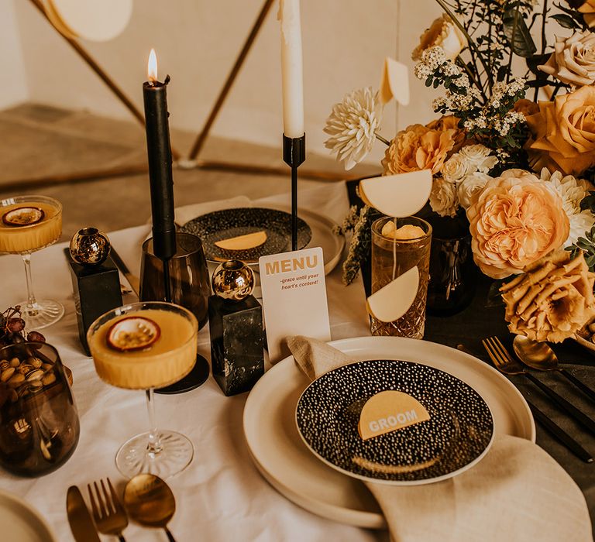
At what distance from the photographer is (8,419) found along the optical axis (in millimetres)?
719

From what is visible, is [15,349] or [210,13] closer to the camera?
[15,349]

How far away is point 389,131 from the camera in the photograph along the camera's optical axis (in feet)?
11.4

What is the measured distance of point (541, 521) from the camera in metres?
0.69

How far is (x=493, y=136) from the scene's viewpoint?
105 centimetres

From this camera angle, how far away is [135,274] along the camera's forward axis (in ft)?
4.09

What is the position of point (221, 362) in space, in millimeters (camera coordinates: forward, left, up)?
(916, 105, -127)

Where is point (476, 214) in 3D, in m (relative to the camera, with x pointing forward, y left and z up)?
(0.93, -0.25, 0.08)

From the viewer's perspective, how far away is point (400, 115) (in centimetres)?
335

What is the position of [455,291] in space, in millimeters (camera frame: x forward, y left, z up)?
(1086, -258, -34)

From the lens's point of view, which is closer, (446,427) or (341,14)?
(446,427)

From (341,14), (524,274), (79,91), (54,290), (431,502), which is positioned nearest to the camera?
(431,502)

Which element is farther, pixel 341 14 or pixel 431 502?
pixel 341 14

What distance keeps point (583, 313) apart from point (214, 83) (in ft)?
11.0

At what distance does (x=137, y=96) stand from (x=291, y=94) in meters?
3.57

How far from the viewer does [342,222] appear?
1407 mm

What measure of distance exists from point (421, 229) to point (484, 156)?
0.54 ft

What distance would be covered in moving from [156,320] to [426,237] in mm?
419

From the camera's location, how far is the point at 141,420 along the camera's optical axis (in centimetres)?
88

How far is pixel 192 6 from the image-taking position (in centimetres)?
376

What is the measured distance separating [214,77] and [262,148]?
19.8 inches

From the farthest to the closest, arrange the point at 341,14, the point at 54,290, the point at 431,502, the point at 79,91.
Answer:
the point at 79,91 > the point at 341,14 > the point at 54,290 > the point at 431,502

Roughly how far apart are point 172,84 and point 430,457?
359 cm
